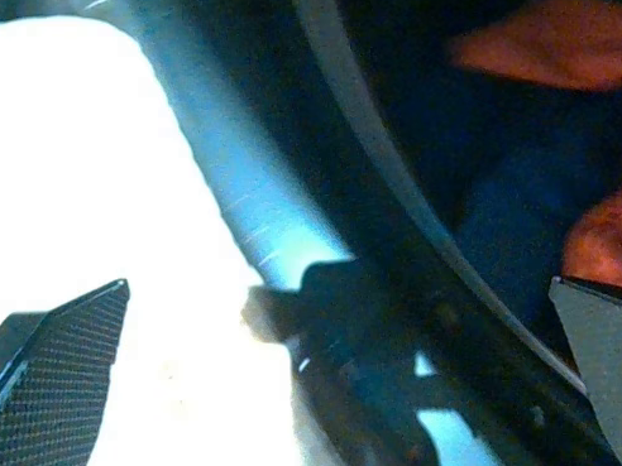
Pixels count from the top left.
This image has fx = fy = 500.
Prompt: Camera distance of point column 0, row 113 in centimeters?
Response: 19.9

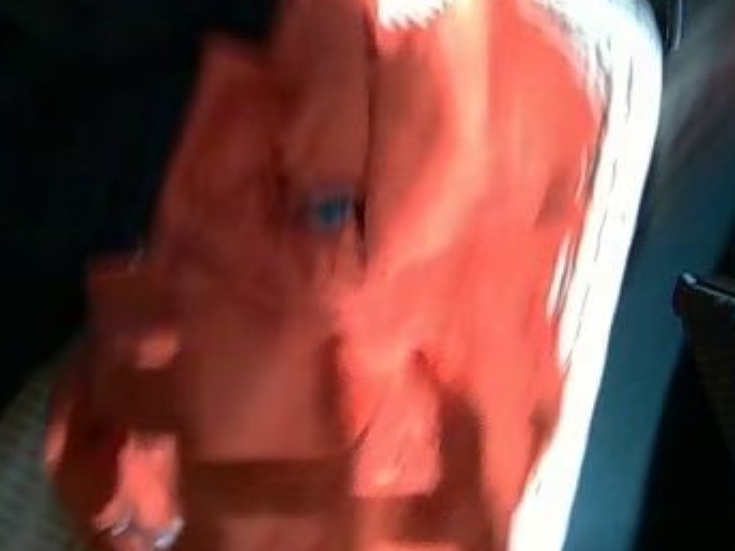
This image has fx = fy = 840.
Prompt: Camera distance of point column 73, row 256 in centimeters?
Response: 22.2

